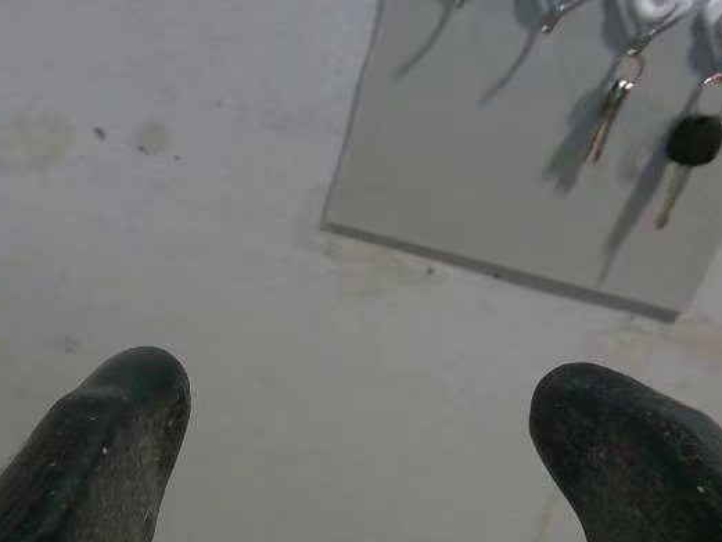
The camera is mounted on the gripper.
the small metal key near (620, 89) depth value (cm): 38.6
